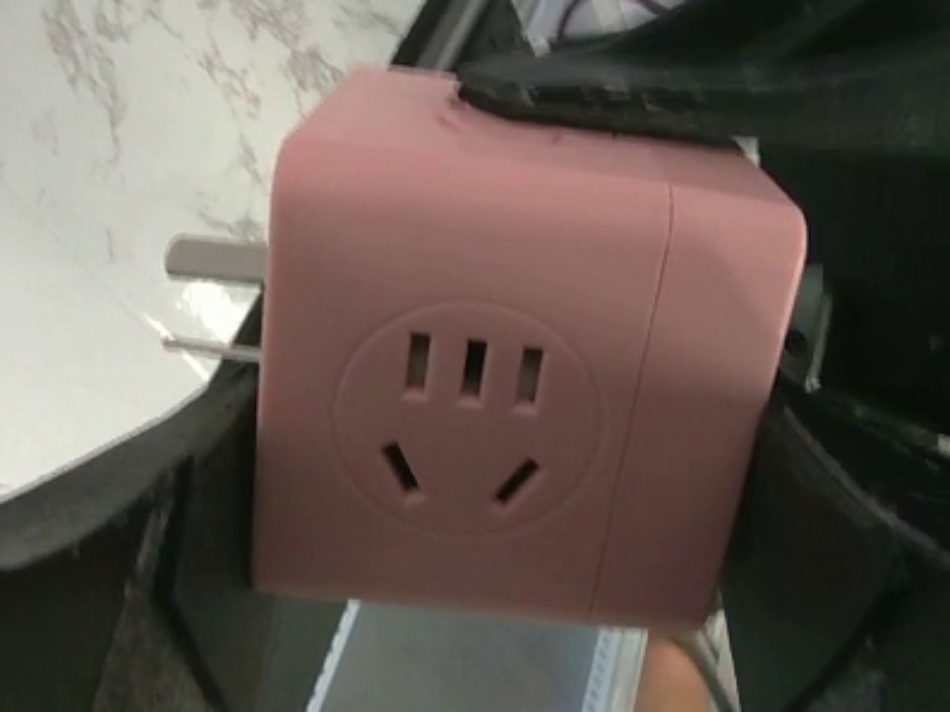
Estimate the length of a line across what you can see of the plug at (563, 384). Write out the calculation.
True span ≈ 5.7 cm
Opposite edges: (264, 310), (755, 432)
Apparent span = √((755 - 264)² + (432 - 310)²) = 506 px
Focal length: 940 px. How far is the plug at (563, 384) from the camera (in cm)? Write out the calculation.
Distance = focal length · true span / apparent span = 940 · 5.7 / 506 = 10.6 cm
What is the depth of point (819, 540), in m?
0.085
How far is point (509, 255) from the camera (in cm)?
10.2
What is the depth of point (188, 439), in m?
0.095
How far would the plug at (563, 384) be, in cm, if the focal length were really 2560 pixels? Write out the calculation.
Distance = focal length · true span / apparent span = 2560 · 5.7 / 506 = 28.8 cm
